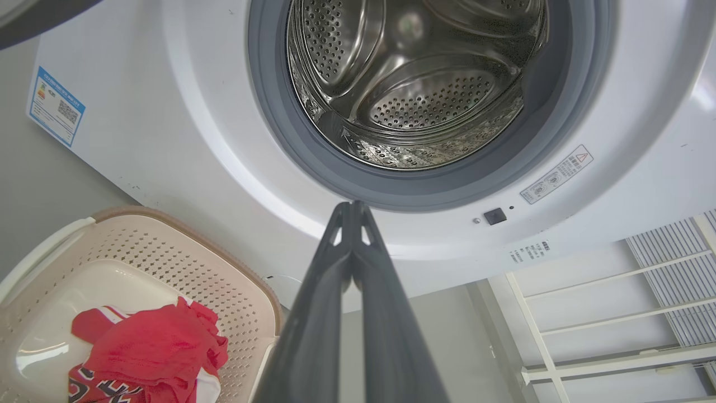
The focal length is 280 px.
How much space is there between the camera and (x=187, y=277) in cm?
43.7

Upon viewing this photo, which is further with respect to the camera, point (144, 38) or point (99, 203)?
point (99, 203)

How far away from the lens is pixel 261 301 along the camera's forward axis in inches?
17.30

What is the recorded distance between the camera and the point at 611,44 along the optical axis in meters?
0.225

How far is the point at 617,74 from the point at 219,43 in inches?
15.28

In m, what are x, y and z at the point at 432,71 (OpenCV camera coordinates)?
(0.179, -0.282, 0.633)

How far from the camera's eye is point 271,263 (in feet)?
1.600

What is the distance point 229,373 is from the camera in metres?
0.416

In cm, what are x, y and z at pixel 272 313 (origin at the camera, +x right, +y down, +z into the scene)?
(-13.1, 19.1, 43.4)

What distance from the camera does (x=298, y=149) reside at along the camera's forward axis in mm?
352

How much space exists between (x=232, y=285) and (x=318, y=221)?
173mm

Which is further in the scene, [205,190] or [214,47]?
[205,190]

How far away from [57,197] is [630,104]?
0.727m

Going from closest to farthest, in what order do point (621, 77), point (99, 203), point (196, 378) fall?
point (621, 77) → point (196, 378) → point (99, 203)

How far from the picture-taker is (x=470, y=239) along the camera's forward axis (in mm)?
388

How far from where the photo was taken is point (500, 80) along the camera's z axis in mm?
620

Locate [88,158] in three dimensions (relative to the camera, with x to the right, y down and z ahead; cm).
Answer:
(-41.0, -5.3, 40.6)

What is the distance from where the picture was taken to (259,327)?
0.440 meters

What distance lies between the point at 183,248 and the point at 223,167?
0.457ft

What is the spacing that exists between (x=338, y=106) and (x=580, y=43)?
0.549m

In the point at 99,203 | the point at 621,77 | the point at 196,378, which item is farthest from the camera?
the point at 99,203

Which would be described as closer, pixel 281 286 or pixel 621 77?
pixel 621 77

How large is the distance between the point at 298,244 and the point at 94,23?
360 millimetres
